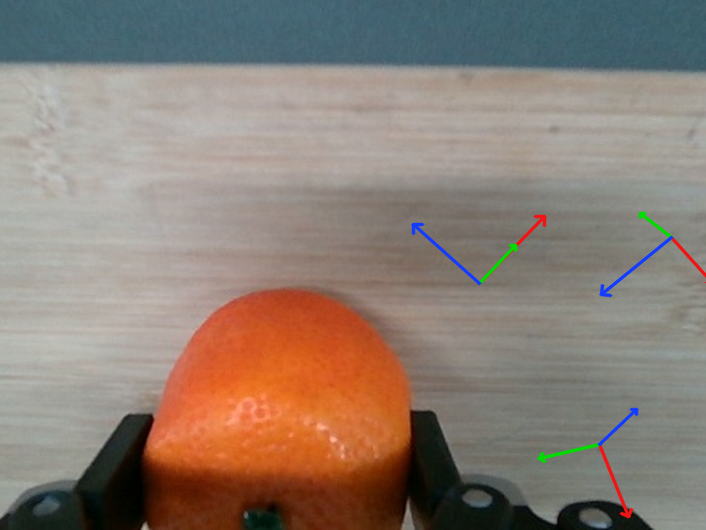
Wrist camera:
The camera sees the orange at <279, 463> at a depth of 12.7 centimeters.
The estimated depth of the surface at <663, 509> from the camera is 20.2 centimeters.
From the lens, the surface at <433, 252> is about 17.3 centimeters away.
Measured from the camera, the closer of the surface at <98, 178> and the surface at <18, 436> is the surface at <98, 178>.
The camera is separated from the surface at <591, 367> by 18.5 centimeters.
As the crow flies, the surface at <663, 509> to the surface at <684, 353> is 5.4 centimeters.
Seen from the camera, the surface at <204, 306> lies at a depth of 17.7 centimeters.
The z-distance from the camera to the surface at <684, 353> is 18.4 centimeters.
